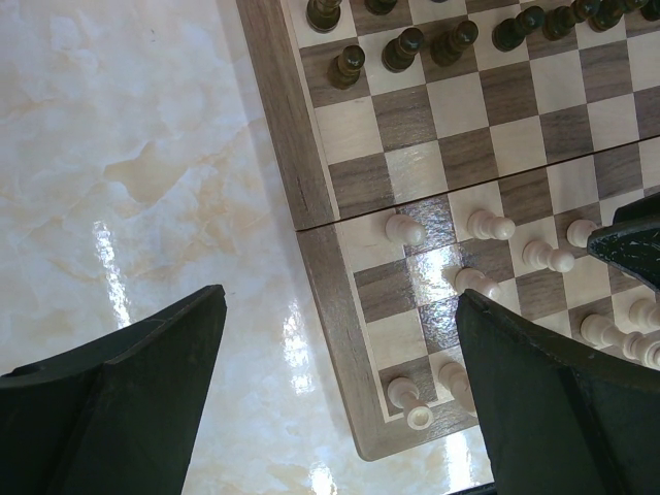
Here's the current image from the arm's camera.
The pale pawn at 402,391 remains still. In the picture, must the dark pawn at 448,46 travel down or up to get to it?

down

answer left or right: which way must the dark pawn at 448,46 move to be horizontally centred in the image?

left

